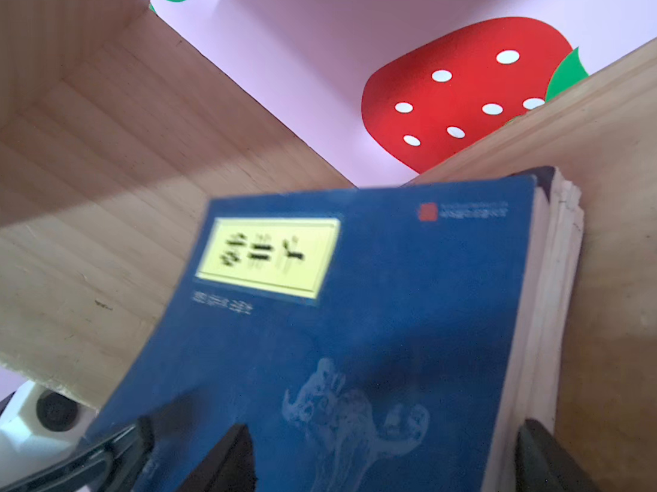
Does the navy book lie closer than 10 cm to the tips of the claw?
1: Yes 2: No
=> 1
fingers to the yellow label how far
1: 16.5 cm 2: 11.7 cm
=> 2
